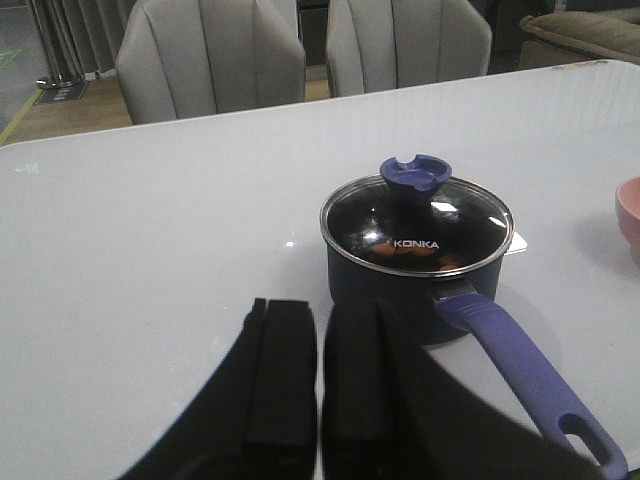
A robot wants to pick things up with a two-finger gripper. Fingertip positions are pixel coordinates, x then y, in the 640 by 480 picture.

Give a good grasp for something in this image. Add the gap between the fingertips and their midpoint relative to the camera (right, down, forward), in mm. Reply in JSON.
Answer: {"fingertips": [[368, 204], [463, 207]], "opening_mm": 81, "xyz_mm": [81, -10, 425]}

